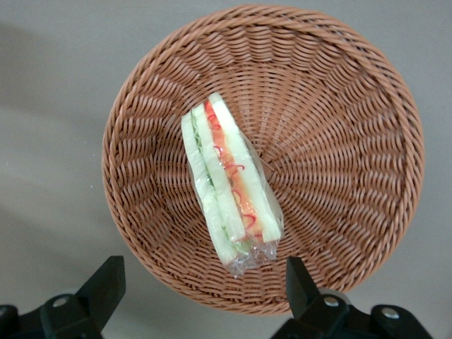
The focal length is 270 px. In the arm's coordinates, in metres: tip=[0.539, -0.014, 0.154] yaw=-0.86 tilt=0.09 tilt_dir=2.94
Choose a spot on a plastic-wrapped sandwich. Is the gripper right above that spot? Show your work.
Plastic-wrapped sandwich: pixel (230, 187)
Going straight down, the gripper lands at: (213, 238)
Gap right in the picture ≈ 0.011 m
Gap up in the picture ≈ 0.031 m
Picture right, in the arm's axes = (cos(yaw), sin(yaw)) = (cos(-0.86), sin(-0.86)) = (0.652, -0.758)
Picture up, in the arm's axes = (-sin(yaw), cos(yaw)) = (0.758, 0.652)
Move = gap right × picture right + gap up × picture up = 0.011 × (0.652, -0.758) + 0.031 × (0.758, 0.652) = (0.031, 0.012) m
Goal = tip + move = (0.539, -0.014) + (0.031, 0.012) = (0.570, -0.002) m
Length of the move = √(0.031² + 0.012²) = 0.033 m
Lined up (within 0.02 m)? 0.033 ≥ 0.02, so no
